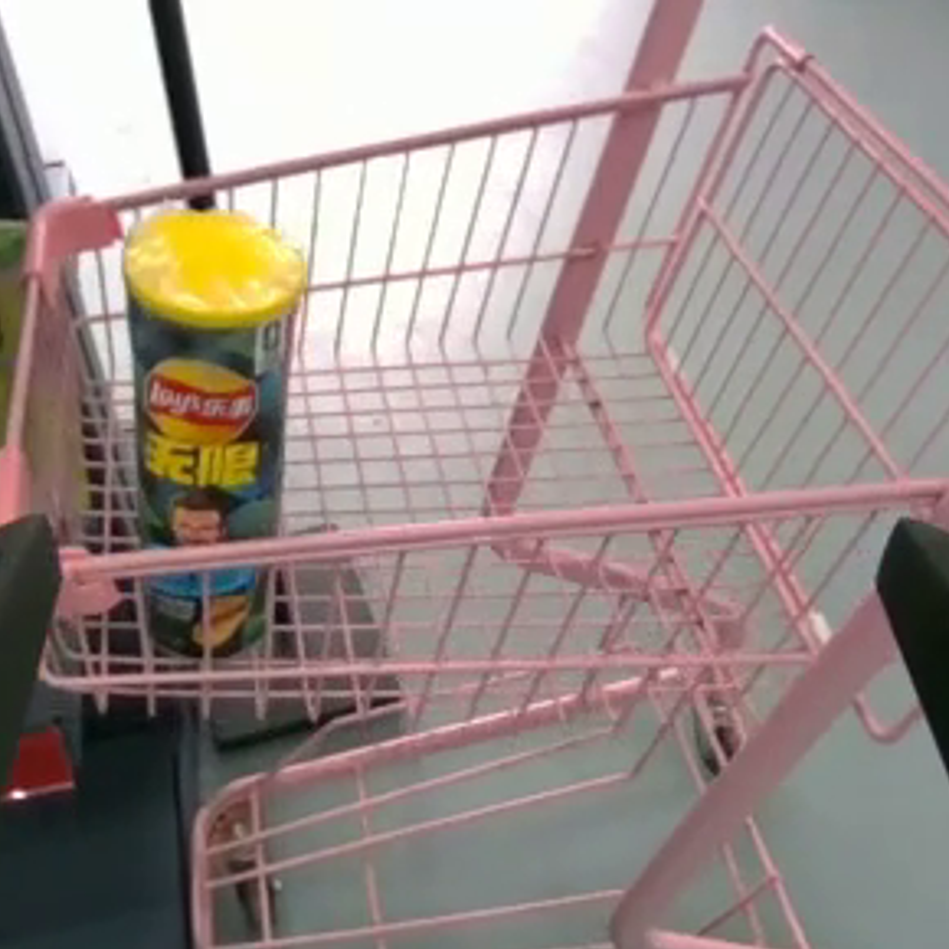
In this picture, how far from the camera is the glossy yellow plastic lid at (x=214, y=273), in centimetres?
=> Its depth is about 39.5 cm.
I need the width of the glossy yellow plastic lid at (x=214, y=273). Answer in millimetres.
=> 67 mm wide.
